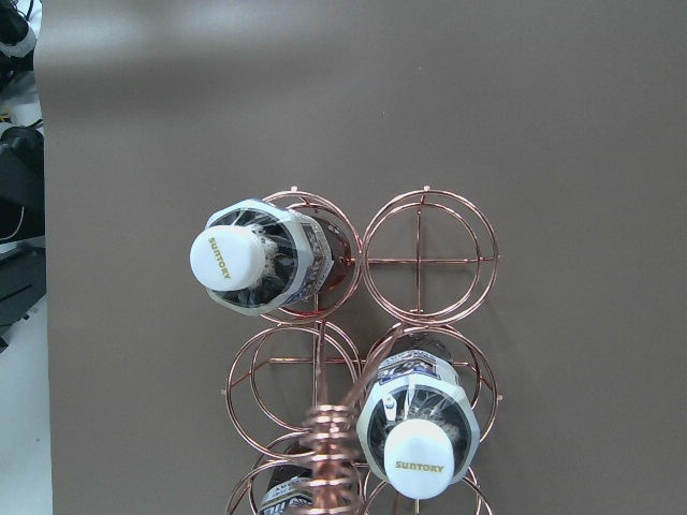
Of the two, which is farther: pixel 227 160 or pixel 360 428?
pixel 227 160

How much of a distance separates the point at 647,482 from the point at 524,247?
0.717 feet

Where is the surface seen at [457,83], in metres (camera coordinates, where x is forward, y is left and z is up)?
(0.434, -0.099, 0.154)

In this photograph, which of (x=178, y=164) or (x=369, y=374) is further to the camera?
(x=178, y=164)

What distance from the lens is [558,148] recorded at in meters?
0.425

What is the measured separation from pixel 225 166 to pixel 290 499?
0.926ft

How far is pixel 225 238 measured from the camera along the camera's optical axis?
225 mm

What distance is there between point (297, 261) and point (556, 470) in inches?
12.24

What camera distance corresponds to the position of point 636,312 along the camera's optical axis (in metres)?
0.416

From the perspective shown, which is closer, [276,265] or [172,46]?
[276,265]

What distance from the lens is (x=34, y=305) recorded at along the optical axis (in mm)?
563

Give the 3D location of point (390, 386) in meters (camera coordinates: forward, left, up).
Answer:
(0.255, -0.024, -0.065)

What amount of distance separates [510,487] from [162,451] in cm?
30.4

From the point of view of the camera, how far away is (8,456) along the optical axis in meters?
0.563

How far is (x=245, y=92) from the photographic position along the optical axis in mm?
449

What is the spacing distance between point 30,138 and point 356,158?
359 millimetres

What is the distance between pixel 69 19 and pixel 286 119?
0.229 meters

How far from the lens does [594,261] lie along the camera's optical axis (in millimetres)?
420

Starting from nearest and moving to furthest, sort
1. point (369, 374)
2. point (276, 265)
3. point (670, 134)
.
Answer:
point (276, 265) < point (369, 374) < point (670, 134)

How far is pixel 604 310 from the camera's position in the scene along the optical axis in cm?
41.8

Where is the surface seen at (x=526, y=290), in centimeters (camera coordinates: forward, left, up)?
(42.4, -15.5, -2.5)

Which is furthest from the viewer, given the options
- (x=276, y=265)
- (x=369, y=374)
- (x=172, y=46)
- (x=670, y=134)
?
(x=172, y=46)

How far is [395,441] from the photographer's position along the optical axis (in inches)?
8.64
